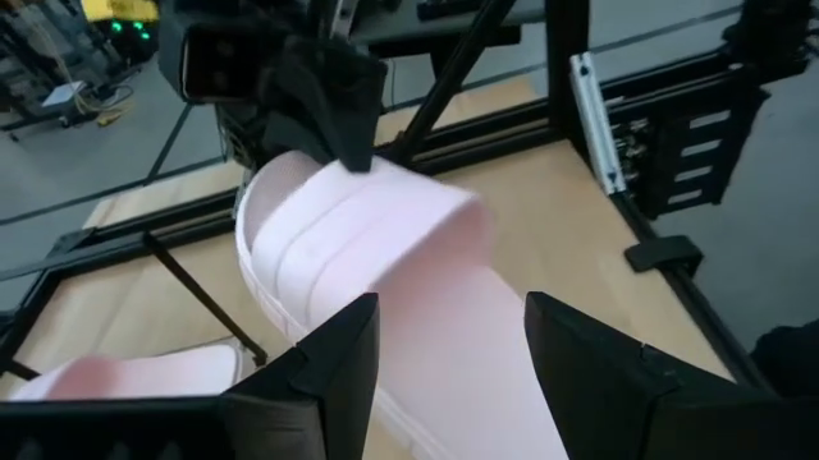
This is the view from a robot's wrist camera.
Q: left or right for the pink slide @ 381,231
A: left
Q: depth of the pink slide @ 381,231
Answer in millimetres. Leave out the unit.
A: 168
